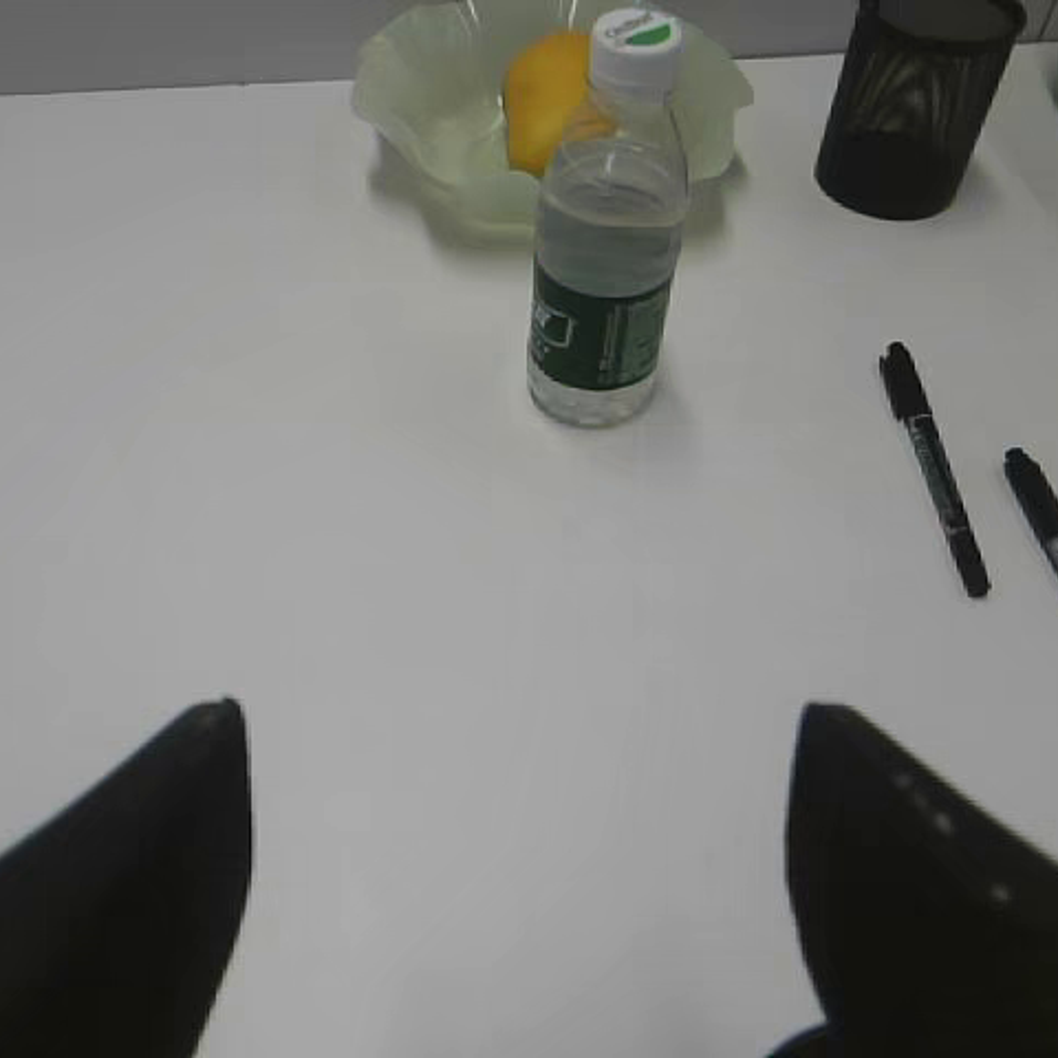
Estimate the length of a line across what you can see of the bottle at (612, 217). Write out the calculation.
True span: about 5.4 cm
Edge pixels: (540, 204), (679, 229)
Span in pixels = sqrt((679 - 540)^2 + (229 - 204)^2) = 141 px
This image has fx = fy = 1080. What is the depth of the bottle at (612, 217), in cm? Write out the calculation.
Depth = focal length * true span / span in pixels = 1080 * 5.4 / 141 = 41.4 cm
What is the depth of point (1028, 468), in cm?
46.9
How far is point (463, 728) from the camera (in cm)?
39.0
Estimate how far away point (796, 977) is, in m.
0.34
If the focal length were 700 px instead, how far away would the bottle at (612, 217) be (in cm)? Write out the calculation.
Depth = focal length * true span / span in pixels = 700 * 5.4 / 141 = 26.8 cm
